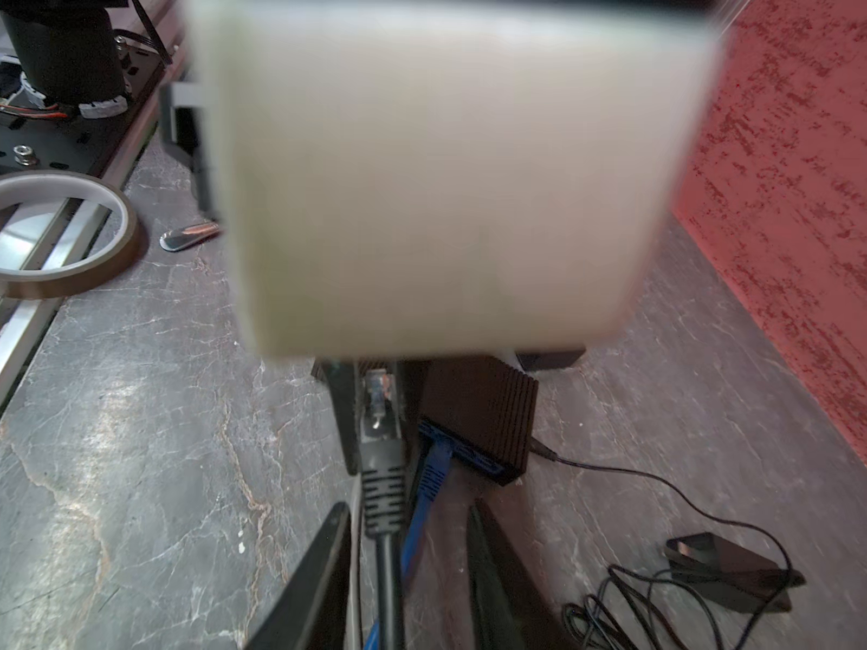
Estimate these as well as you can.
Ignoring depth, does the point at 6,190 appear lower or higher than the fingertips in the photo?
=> higher
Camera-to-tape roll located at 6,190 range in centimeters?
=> 23.6 cm
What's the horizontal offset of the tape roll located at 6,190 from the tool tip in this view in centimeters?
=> left 25.3 cm
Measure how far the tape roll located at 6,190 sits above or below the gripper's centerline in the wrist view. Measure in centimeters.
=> up 4.9 cm
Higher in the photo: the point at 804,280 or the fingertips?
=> the point at 804,280
